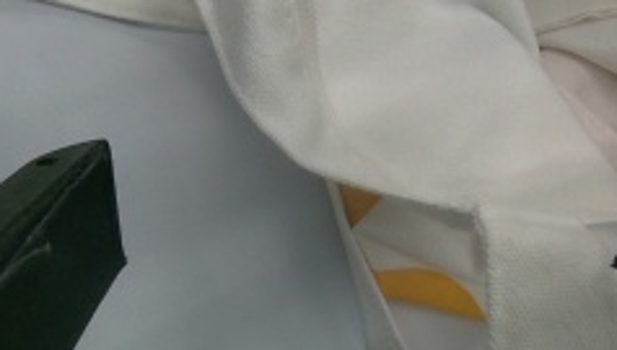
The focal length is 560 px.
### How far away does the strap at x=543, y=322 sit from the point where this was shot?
The depth is 10.4 centimetres.

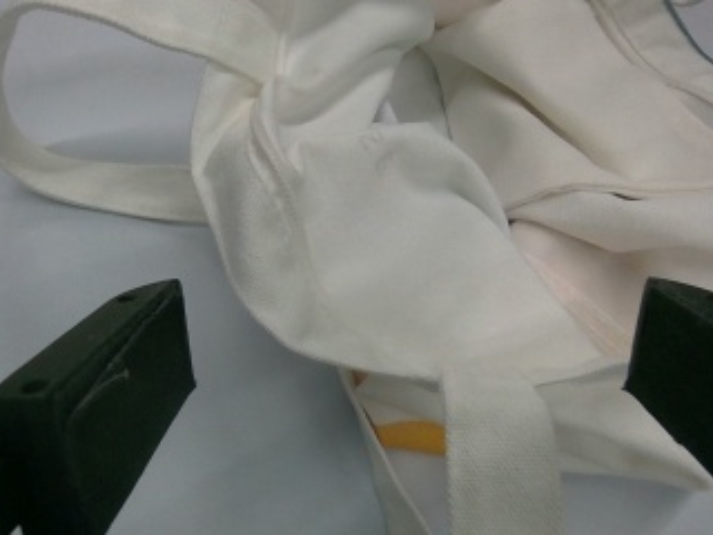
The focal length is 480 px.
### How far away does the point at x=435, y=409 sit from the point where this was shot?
The depth is 16.0 centimetres.

